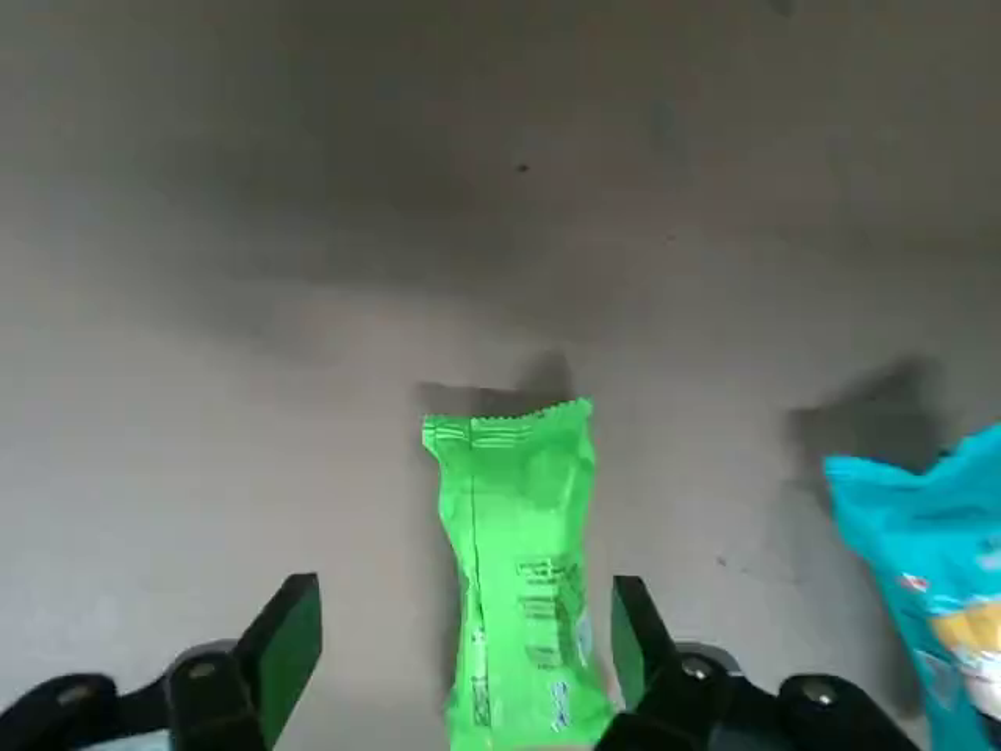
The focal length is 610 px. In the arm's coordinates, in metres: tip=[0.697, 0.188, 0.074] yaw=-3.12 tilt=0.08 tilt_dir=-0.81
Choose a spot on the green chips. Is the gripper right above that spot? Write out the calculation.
Green chips: at (518, 578)
Going straight down, the gripper lands at: (479, 555)
Error right in the picture ≈ 0.012 m
Error up in the picture ≈ -0.007 m
Picture right, in the arm's axes = (cos(yaw), sin(yaw)) = (cos(-3.12), sin(-3.12)) = (-1.000, -0.022)
Picture up, in the arm's axes = (-sin(yaw), cos(yaw)) = (0.022, -1.000)
Move = error right × picture right + error up × picture up = 0.012 × (-1.000, -0.022) + (-0.007) × (0.022, -1.000) = (-0.012, 0.007) m
Target = tip + move = (0.697, 0.188) + (-0.012, 0.007) = (0.685, 0.195) m
Length of the move = √((-0.012)² + 0.007²) = 0.014 m
Lined up (within 0.02 m)? 0.014 < 0.02, so yes
